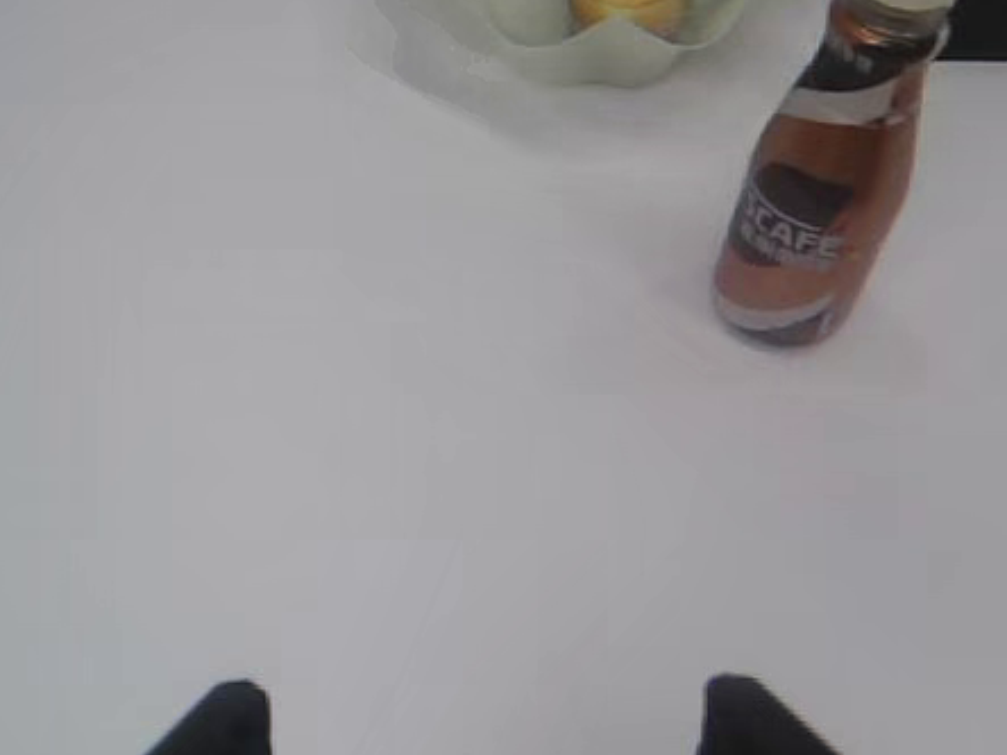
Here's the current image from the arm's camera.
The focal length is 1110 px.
Does the coffee bottle at pixel (824, 168) have a width larger than 6.6 cm? Yes or no?
no
